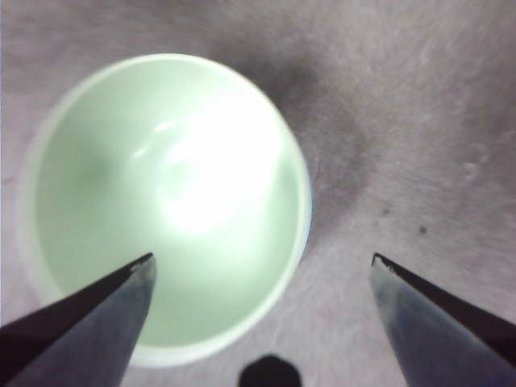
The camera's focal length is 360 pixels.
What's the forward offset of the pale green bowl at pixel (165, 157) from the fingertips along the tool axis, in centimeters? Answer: About 11.7 cm
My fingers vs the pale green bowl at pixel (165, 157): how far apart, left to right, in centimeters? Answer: Left 6.5 cm
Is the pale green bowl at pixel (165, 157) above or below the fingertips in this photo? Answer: Above
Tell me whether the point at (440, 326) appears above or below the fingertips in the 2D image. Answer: Below
